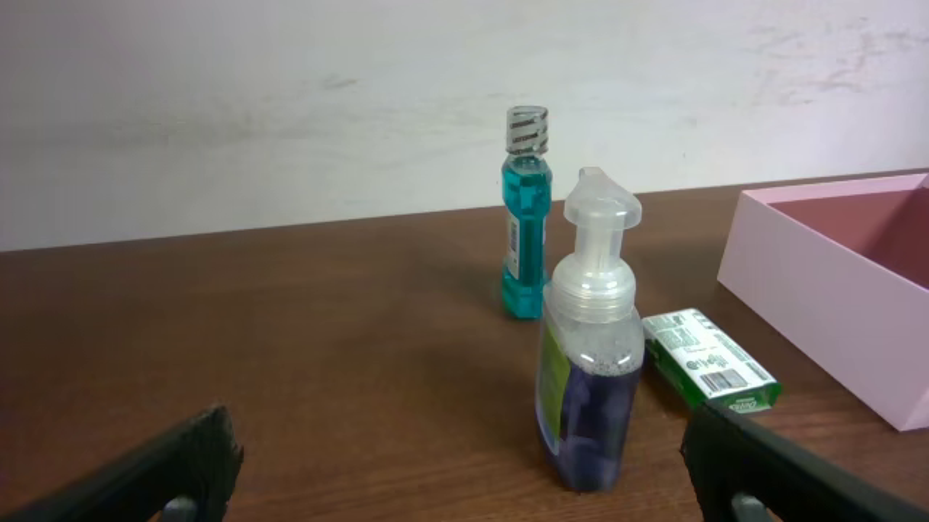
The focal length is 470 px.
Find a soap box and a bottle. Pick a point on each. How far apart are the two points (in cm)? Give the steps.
Soap box: pixel (704, 363), depth ≈ 32.2 cm
Bottle: pixel (591, 355), depth ≈ 22.9 cm
Gap in the image plane ≈ 10.6 cm
Depth gap = 32.2 - 22.9 = 9.3 cm
Total distance = sqrt(gap in the image plane^2 + depth gap^2) = sqrt(10.6^2 + 9.3^2) = 14.1 cm
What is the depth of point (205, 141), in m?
0.553
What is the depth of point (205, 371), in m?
0.375
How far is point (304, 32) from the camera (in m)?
0.513
